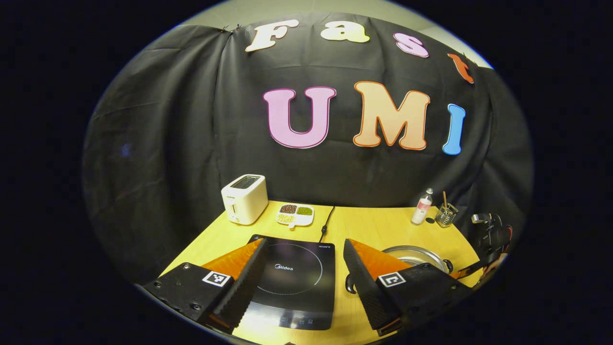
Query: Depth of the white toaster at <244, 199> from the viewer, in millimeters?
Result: The white toaster at <244, 199> sits about 494 millimetres away.
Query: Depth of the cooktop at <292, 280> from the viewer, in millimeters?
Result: The cooktop at <292, 280> sits about 289 millimetres away.
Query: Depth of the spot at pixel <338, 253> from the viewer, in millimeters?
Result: The spot at pixel <338, 253> sits about 428 millimetres away.
